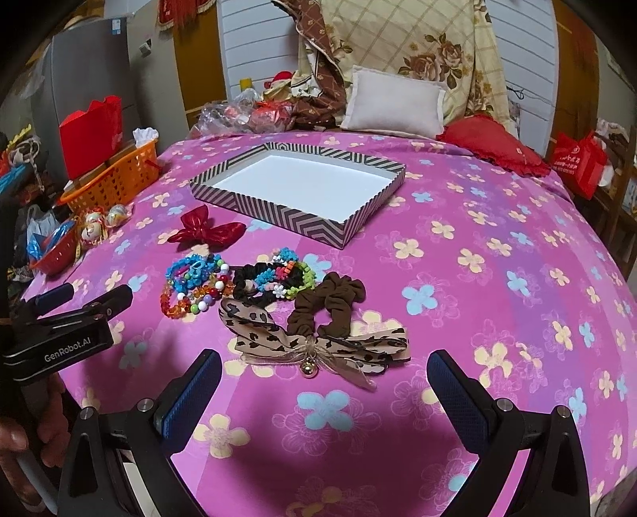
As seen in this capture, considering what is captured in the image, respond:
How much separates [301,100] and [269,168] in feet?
2.04

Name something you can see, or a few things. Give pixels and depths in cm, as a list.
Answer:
- whole shallow striped cardboard box (279,217): 30.2 cm
- leopard-print ribbon bow (319,342): 18.1 cm
- brown scrunchie (331,306): 20.0 cm

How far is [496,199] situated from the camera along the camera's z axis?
377 mm

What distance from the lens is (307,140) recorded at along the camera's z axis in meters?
0.61

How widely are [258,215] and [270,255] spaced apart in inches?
3.19

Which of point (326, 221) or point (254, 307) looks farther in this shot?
point (326, 221)

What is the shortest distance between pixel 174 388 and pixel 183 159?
0.78 meters

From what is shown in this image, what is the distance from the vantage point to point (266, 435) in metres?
0.15

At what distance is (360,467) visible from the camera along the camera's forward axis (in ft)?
0.43

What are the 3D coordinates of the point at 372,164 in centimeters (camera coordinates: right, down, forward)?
(9.5, -21.7, 40.8)

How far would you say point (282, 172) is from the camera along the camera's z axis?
1.445 feet

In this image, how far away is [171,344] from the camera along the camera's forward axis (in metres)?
0.20

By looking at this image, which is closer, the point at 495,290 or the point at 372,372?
the point at 372,372

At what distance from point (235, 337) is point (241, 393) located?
0.05 meters

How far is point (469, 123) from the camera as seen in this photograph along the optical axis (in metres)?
0.64

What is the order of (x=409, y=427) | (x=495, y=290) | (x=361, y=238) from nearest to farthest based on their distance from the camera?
1. (x=409, y=427)
2. (x=495, y=290)
3. (x=361, y=238)

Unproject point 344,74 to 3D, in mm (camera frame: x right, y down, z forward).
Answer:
(104, -908, 784)

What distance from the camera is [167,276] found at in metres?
0.26
